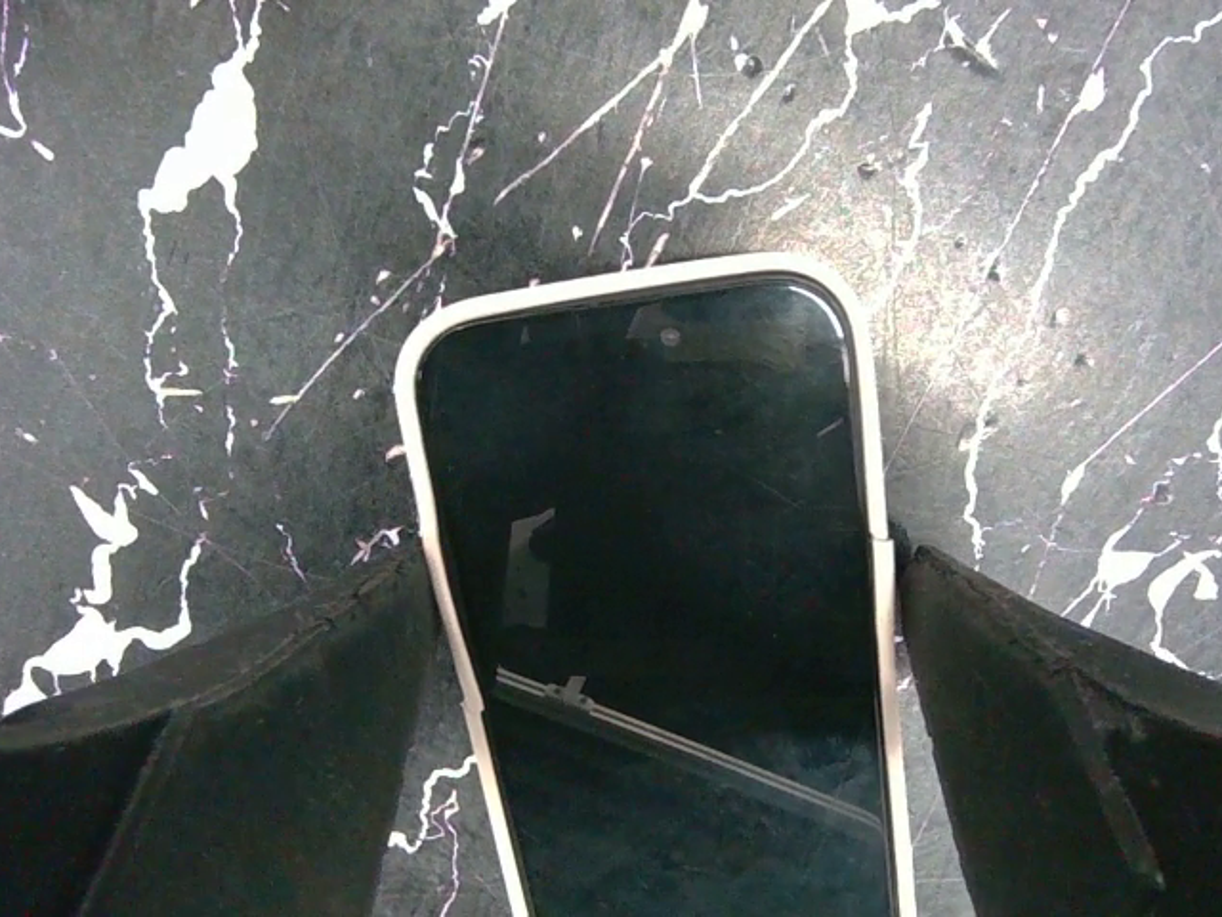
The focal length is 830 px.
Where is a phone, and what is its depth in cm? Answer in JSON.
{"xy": [638, 405], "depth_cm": 13.3}
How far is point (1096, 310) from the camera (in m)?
0.140
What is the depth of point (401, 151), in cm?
13.4
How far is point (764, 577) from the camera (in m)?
0.140
